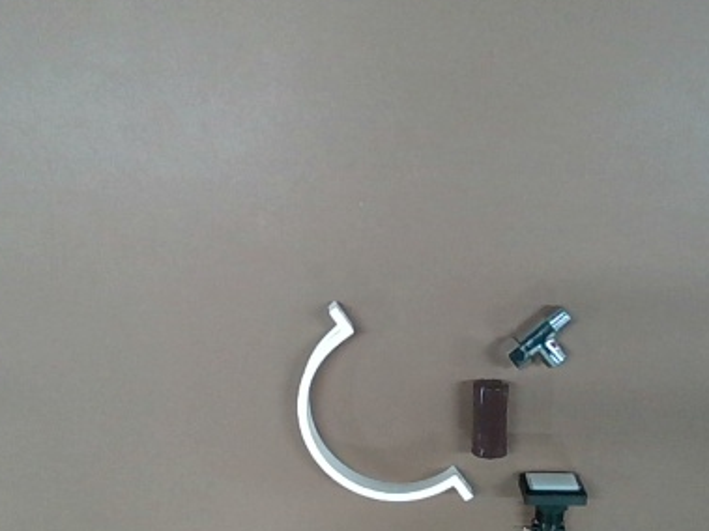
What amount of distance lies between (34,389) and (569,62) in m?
0.523

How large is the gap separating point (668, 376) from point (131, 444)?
46.4 centimetres

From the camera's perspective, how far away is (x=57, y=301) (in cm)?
61.6

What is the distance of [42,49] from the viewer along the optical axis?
23.43 inches

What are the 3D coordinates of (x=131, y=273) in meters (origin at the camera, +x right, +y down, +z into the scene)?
(-0.189, 0.008, 0.611)

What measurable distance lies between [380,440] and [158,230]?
259mm

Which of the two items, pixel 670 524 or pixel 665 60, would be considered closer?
pixel 665 60

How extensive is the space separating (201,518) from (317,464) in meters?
0.119

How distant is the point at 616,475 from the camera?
2.003ft

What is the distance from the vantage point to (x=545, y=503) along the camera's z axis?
1.913 feet

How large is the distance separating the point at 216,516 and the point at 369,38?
1.399 ft

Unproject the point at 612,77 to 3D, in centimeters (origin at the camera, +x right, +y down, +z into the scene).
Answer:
(19.8, -14.4, 57.8)

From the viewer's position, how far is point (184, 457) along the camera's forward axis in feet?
2.054

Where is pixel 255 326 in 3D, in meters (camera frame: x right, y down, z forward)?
(-0.084, 0.052, 0.611)

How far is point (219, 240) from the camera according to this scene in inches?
23.81

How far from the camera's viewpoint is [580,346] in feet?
1.969

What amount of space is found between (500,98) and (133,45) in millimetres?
293

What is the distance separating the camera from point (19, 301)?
2.027ft

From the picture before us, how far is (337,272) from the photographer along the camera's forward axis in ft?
1.979
